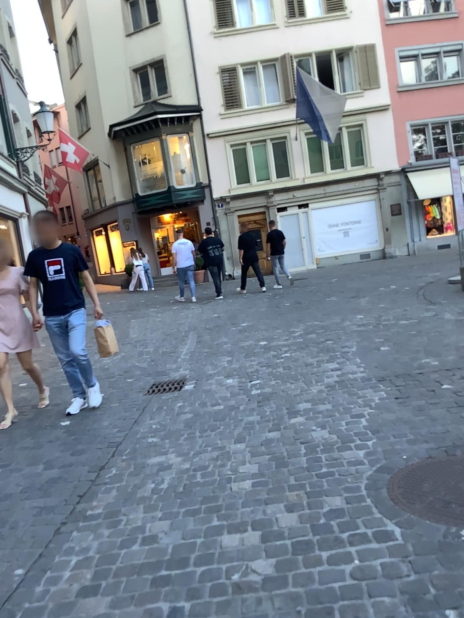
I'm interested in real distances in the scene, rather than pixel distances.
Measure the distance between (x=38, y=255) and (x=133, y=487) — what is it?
2.40m

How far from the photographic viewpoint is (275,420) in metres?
3.81

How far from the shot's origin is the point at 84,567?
7.73ft

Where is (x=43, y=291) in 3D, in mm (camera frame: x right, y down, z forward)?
(-1607, -144, 4658)

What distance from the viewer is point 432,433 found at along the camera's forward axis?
3.15 m

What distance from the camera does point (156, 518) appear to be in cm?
269

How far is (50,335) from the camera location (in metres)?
4.80

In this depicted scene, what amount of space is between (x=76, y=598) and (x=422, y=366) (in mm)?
3220

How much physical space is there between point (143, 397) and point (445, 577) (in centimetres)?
346

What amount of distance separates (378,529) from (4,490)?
222 centimetres

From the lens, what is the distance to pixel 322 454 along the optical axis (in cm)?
309

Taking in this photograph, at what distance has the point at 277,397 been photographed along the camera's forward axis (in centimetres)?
434

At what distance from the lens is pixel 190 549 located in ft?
7.73

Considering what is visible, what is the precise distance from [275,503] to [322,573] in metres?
0.60

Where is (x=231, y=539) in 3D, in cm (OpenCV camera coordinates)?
(0, 99, 238)

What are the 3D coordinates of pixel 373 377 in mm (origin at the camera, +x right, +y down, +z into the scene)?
(1129, 544, 4399)

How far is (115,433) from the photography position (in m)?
4.08

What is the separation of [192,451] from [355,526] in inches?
55.8
